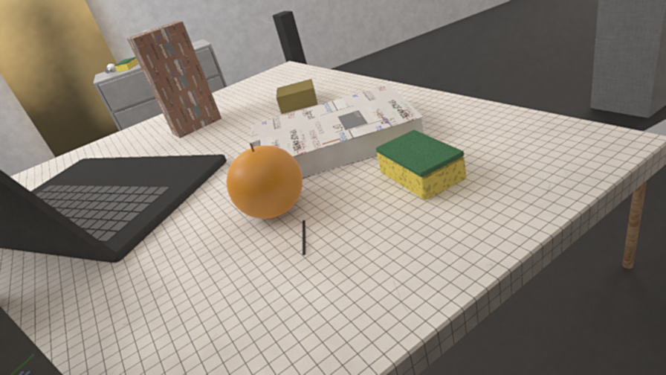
When you look at this photo, can you tell me which of the two, the sponge @ (421, 164) or the point at (185, 184), is positioned farther away from the camera that took it? point at (185, 184)
When you look at this photo, can you tell me which of the two, the box @ (175, 77) or the laptop @ (99, 204), is positioned farther away from the camera that took it? box
When you look at this photo, can you tell me which of the two, the point at (123, 152) or the point at (126, 67), is positioned farther away from the camera that took it? point at (126, 67)
When you look at this photo, can you tell me which of the two, the point at (646, 329) or the block @ (296, 96), is positioned farther away from the camera that took it? point at (646, 329)
When you look at this photo, can you tell me which of the two, the point at (91, 176) or the point at (237, 196), is positioned farther away from the camera that took it? point at (91, 176)
What's the z-distance of the point at (303, 174) from the camera (cm)? 53.4
